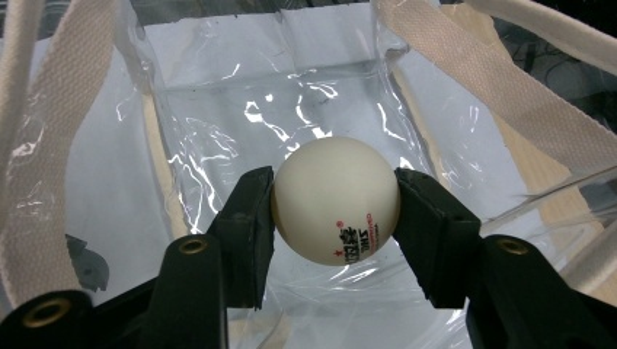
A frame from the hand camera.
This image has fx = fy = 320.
Input: Work out how far the spot at pixel (384, 210) is from the camera's viewpoint. Measure in metres.
Output: 0.084 metres
Input: dist the spot at pixel (502, 93) to the spot at pixel (165, 131)? Measure in metres.
Output: 0.244 metres
Input: Not the pixel distance, the real one: how far is the spot at pixel (118, 246) from the spot at pixel (291, 317)? Measure in metres.
Output: 0.140 metres
Input: Need depth of the spot at pixel (291, 317) from the camera. Measure in metres.
Output: 0.244 metres
Input: From the camera's point of view, which is nearer: the spot at pixel (58, 269) or the spot at pixel (165, 131)?
Output: the spot at pixel (58, 269)
Input: i need the depth for the spot at pixel (118, 246)
Measure in metres.
Output: 0.232 metres
